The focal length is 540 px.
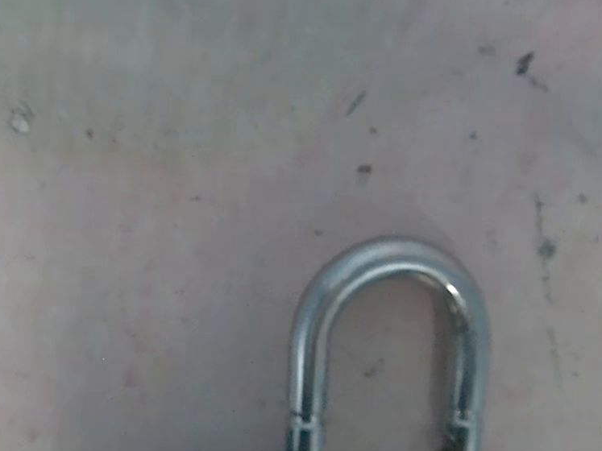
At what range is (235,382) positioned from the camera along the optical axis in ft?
0.29

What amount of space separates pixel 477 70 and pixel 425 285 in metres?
0.03

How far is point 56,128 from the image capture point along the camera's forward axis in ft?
0.27

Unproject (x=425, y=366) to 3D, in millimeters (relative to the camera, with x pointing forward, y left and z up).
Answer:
(92, -20, -23)

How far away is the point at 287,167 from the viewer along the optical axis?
8.8 cm

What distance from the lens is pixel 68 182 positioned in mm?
84

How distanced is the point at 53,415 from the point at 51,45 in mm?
57

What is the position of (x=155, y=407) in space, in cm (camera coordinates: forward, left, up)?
(8.7, 2.5, -2.9)

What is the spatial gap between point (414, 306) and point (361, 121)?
0.03 metres

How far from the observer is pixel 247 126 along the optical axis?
8.7 centimetres

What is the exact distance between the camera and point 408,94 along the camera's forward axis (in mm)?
90

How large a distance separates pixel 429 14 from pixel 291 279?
43 mm

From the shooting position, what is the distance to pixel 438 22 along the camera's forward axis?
3.55 inches

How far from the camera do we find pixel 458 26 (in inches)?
3.57

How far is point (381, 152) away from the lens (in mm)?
90

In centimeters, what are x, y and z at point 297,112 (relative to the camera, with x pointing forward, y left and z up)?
(8.8, 0.1, 1.6)

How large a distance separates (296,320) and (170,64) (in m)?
0.04
